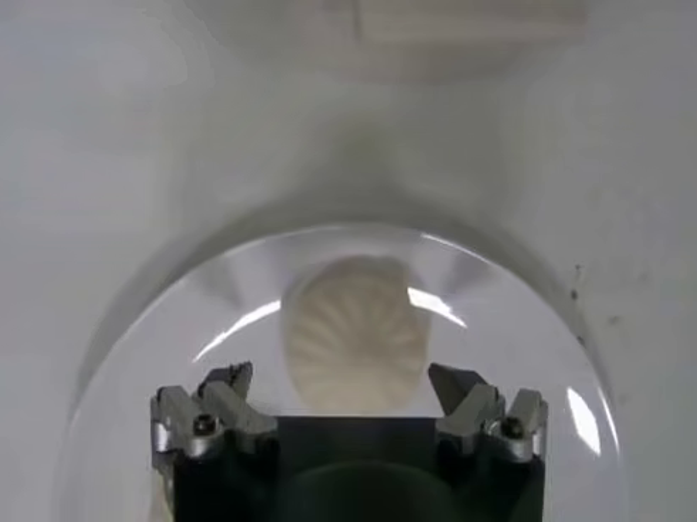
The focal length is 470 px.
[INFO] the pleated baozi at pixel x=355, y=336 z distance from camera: 27.3 cm
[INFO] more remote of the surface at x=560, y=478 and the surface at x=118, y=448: the surface at x=560, y=478
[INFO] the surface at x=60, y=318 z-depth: 25.2 cm
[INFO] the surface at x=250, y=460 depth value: 14.0 cm
